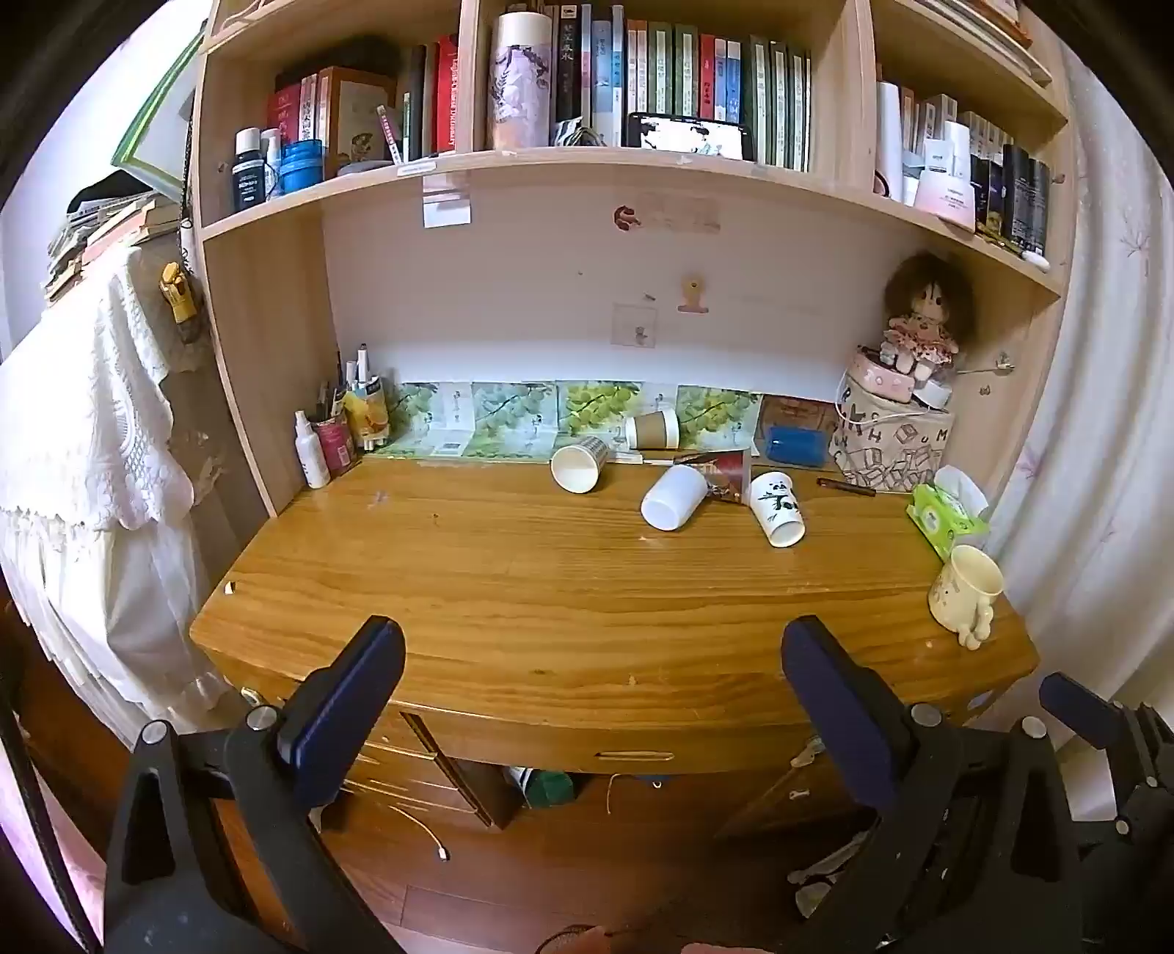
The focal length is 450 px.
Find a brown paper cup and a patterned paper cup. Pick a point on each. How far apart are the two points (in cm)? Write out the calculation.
Brown paper cup: pixel (651, 429), depth ≈ 72.1 cm
Patterned paper cup: pixel (578, 464), depth ≈ 63.7 cm
Gap in the image plane ≈ 13.2 cm
Depth gap = 72.1 − 63.7 = 8.4 cm
Straight-line distance = √(gap in the image plane² + depth gap²) = √(13.2² + 8.4²) = 15.6 cm
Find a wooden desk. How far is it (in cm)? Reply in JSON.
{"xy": [513, 588], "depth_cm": 49.6}
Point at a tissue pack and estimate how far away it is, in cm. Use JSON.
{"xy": [946, 511], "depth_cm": 51.8}
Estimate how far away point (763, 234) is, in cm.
58.2
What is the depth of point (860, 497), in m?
0.65
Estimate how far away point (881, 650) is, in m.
0.41
